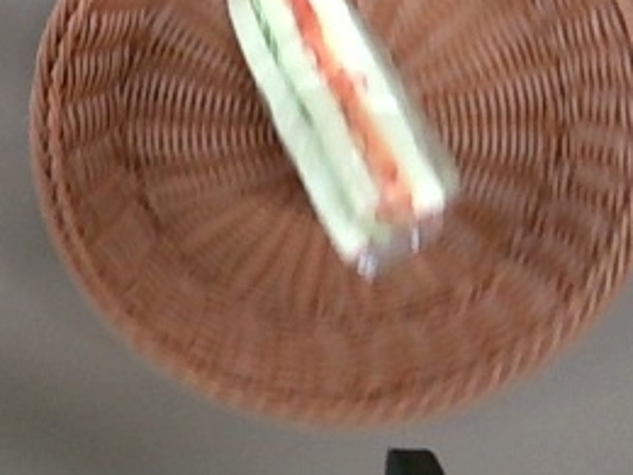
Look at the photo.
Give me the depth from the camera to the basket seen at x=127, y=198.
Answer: Maybe 48.1 cm.
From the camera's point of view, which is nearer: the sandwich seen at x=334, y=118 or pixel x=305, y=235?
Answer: It's the sandwich seen at x=334, y=118.
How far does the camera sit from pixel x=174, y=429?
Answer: 55.2 cm, roughly.
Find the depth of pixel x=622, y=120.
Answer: I'd estimate 45.4 cm.
